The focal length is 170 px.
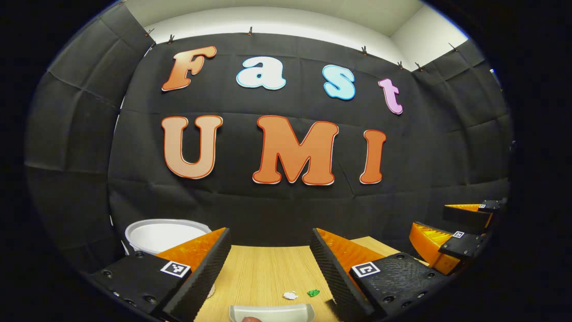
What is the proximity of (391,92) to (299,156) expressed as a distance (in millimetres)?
783

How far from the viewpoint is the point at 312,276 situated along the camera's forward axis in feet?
1.474

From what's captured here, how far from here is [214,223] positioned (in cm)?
65.0

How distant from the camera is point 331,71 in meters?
0.723

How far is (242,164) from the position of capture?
0.665 metres

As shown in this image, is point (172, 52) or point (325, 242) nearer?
point (325, 242)

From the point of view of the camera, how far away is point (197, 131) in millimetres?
627

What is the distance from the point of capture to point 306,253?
64.3 centimetres

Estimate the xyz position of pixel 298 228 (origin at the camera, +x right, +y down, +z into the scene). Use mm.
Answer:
(64, 360, 720)

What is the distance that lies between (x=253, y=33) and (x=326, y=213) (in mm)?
1166

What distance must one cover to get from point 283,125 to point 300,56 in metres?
0.456

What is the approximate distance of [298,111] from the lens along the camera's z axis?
0.703m

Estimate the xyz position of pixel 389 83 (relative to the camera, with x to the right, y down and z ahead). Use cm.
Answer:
(69.2, -55.3, 80.5)

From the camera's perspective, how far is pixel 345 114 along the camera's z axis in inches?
29.35

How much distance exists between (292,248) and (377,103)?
3.209ft

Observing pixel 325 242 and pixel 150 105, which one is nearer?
pixel 325 242
